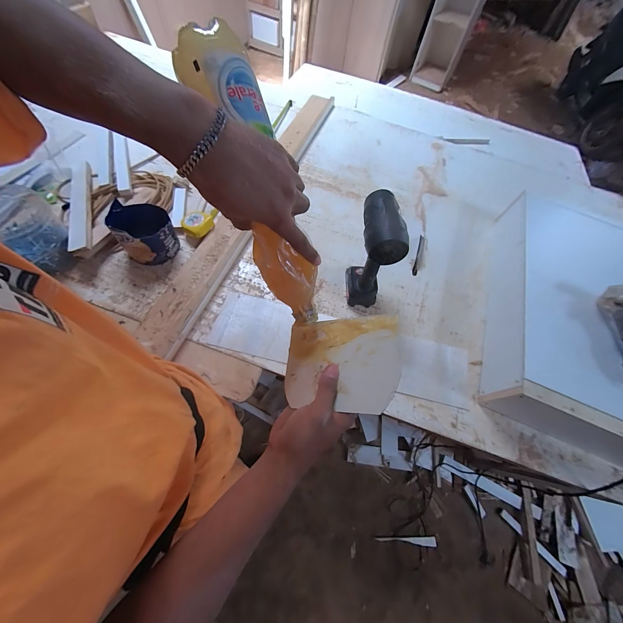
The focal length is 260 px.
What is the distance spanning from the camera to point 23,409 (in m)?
0.17

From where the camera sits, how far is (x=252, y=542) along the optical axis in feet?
0.89

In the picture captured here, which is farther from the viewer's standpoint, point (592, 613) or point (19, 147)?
point (592, 613)

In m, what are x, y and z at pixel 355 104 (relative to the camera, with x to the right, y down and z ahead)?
(0.201, -0.939, 1.193)

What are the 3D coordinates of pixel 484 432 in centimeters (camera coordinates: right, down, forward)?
(39.3, 27.4, 59.6)

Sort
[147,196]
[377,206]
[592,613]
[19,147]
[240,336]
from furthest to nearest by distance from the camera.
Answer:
1. [592,613]
2. [147,196]
3. [240,336]
4. [377,206]
5. [19,147]

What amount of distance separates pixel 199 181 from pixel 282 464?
0.942 feet

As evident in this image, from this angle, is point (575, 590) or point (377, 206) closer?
point (377, 206)

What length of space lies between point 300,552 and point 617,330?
1339 millimetres

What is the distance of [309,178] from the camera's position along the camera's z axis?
93.8 cm

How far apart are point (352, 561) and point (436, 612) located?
0.35 meters

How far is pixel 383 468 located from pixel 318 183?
1.28 metres

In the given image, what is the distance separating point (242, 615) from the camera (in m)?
1.02

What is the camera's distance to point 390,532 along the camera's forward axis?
1141mm

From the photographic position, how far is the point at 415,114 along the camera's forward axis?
4.002 ft

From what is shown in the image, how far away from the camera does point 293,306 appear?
33.9 cm

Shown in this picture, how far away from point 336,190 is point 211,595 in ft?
3.27

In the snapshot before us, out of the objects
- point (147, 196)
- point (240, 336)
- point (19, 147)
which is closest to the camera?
point (19, 147)

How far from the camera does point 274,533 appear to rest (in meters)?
1.15

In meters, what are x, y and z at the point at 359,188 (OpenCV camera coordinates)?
(0.173, -0.443, 0.945)

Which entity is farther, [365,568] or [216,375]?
[365,568]

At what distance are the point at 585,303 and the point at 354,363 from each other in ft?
2.25

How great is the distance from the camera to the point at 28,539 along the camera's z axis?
0.15 m
